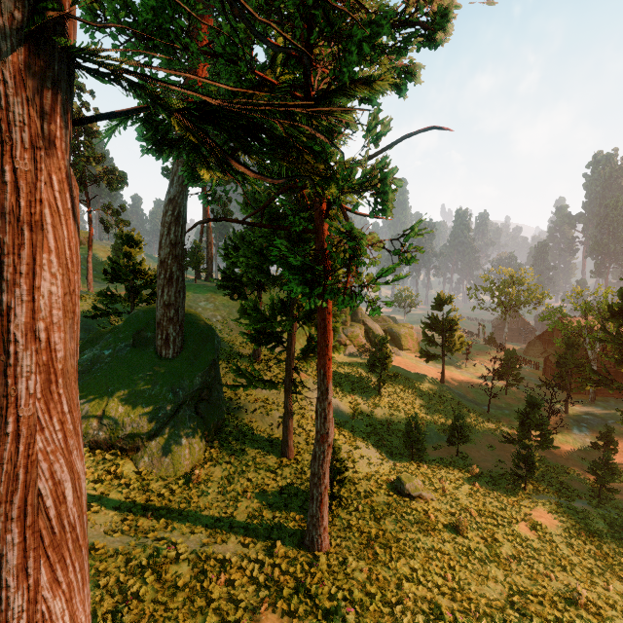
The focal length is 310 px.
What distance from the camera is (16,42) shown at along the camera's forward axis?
4.01 metres

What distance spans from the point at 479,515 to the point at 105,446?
65.6 feet

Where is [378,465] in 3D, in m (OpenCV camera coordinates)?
(4.49, 10.38, 20.95)

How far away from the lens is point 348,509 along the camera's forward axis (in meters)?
15.6

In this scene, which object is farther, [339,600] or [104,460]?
[104,460]

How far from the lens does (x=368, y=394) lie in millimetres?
31516

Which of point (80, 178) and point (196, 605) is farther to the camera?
point (80, 178)

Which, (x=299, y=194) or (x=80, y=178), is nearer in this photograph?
(x=299, y=194)

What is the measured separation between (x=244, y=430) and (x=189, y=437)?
466 centimetres

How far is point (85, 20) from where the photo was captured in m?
4.19

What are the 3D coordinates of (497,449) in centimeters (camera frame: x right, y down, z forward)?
(1704, 1259, 2847)

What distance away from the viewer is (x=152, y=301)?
22.5m

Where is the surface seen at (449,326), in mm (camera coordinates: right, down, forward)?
(15753, 1726, 35625)

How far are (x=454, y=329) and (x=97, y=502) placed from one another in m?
34.7

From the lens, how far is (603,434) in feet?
90.0

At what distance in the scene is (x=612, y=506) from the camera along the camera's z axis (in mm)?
22297

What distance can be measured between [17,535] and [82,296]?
28.4 meters

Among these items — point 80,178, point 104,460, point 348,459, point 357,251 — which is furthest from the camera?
point 80,178

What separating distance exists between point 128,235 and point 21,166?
19.8m

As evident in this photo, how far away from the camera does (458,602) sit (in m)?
11.4

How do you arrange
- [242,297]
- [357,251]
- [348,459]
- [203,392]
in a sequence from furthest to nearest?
[242,297] → [348,459] → [203,392] → [357,251]

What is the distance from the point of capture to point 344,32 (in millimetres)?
7852

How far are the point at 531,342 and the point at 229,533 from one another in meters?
63.7
